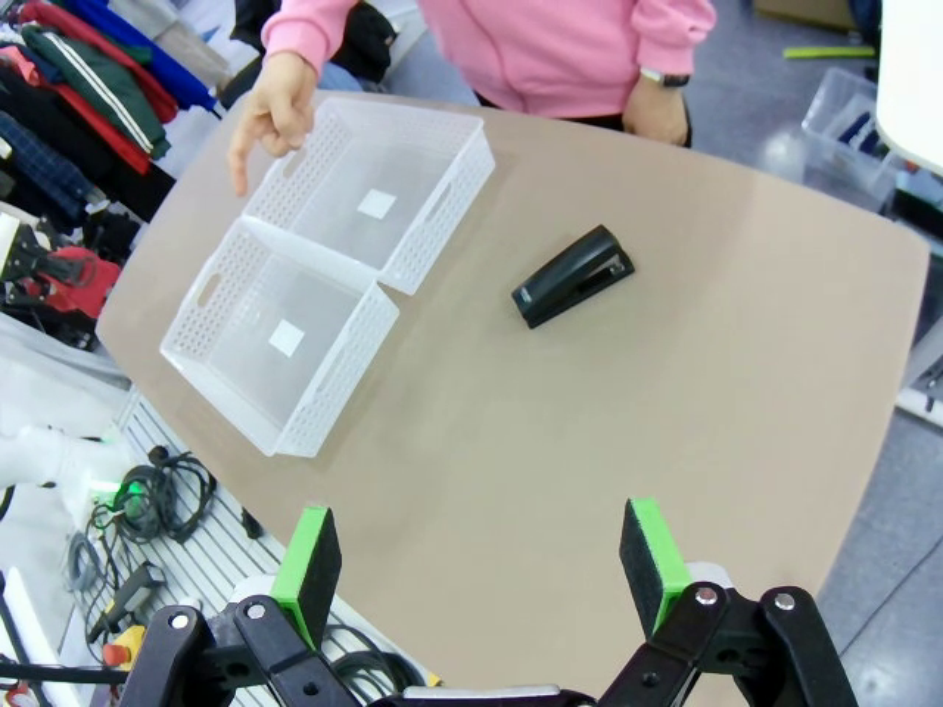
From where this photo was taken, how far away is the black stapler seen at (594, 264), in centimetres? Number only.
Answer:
47.4
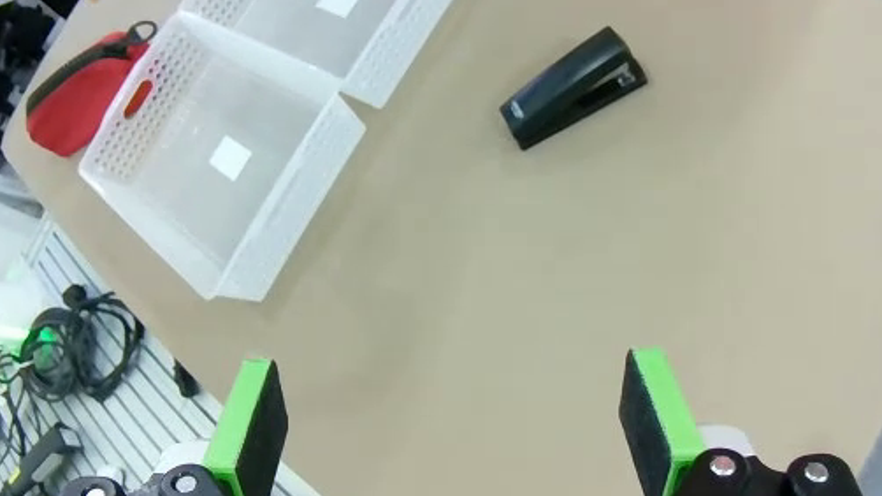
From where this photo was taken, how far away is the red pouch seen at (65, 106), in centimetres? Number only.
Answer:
73.6
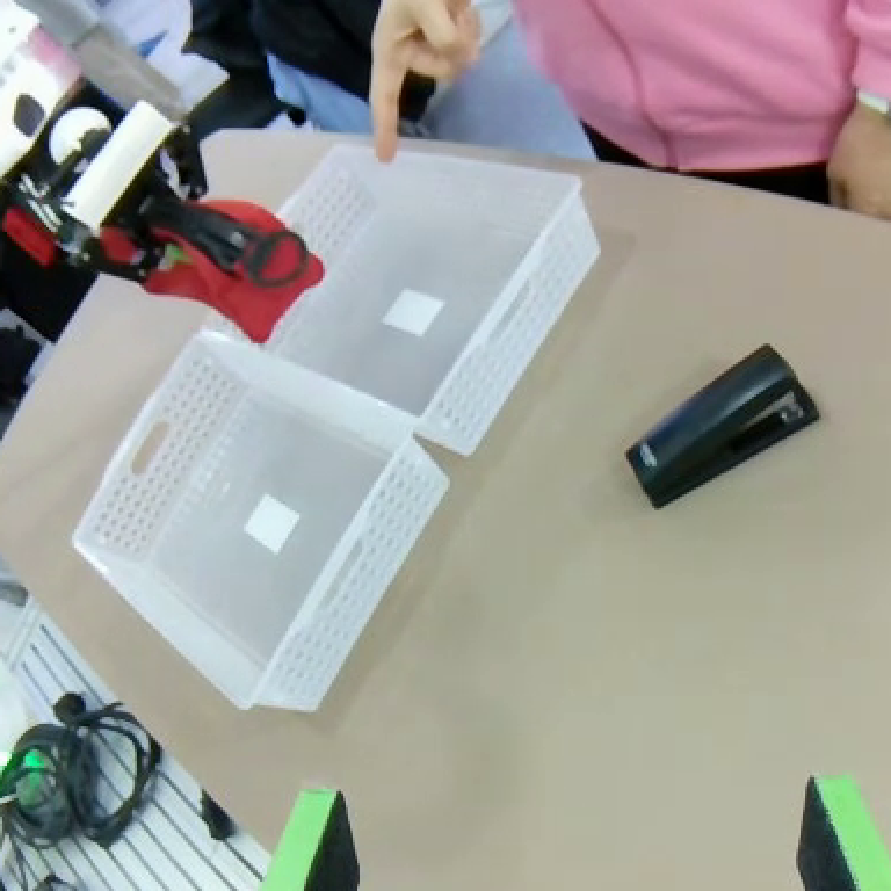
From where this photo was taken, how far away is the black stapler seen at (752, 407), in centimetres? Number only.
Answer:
47.4
